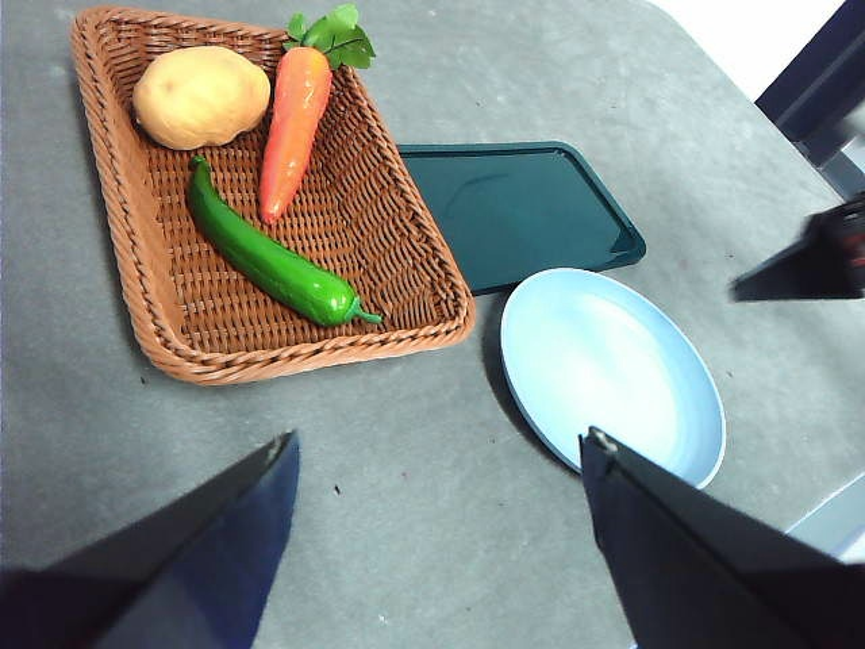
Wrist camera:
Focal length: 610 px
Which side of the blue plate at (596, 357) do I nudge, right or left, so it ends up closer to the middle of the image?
Right

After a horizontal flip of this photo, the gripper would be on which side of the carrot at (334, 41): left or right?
Left

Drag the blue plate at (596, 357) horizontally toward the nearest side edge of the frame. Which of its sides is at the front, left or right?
Right

